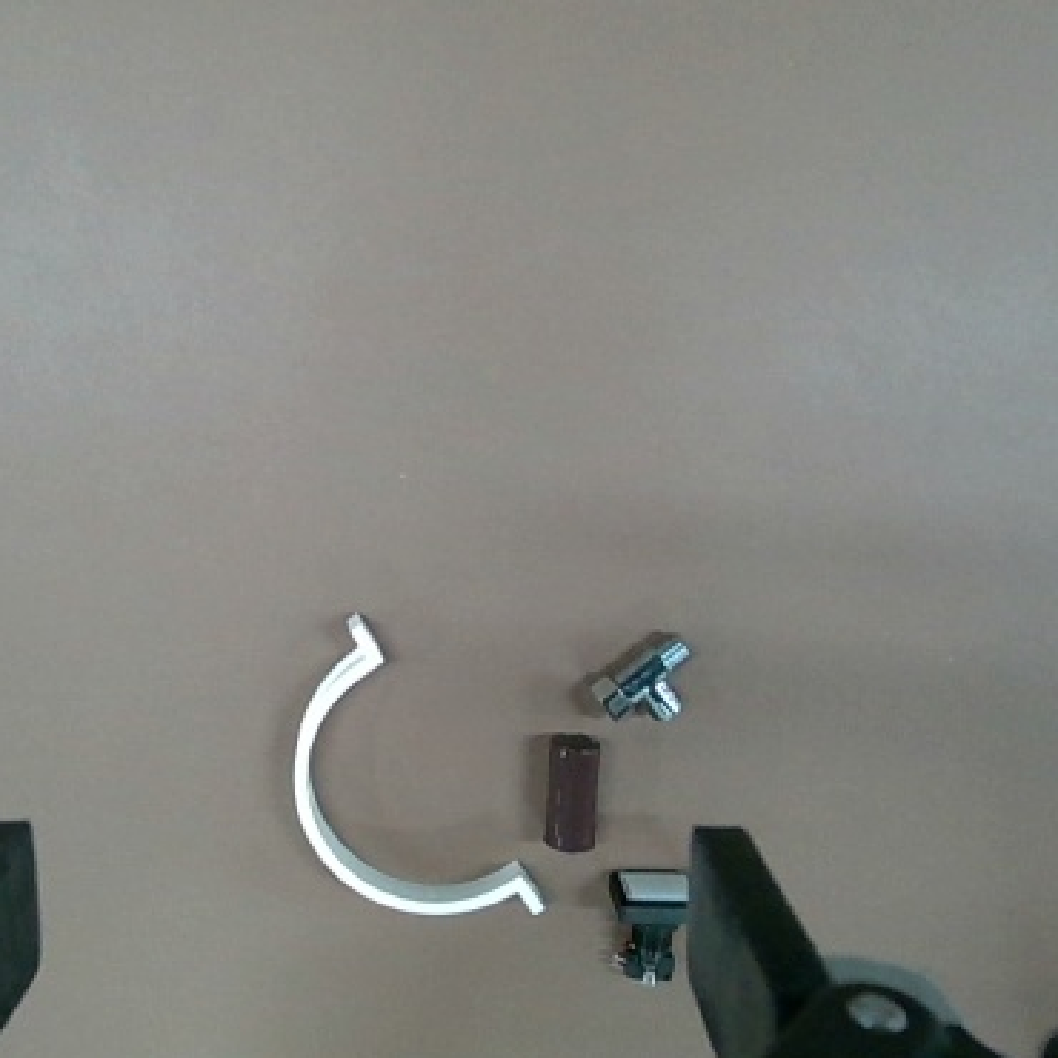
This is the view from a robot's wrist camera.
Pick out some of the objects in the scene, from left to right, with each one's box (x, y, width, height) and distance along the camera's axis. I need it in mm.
white curved plastic piece: [295, 615, 251, 300], 630 mm
dark brown cylinder: [543, 735, 57, 117], 629 mm
black plastic part: [609, 869, 80, 60], 632 mm
black plastic part: [618, 924, 57, 57], 641 mm

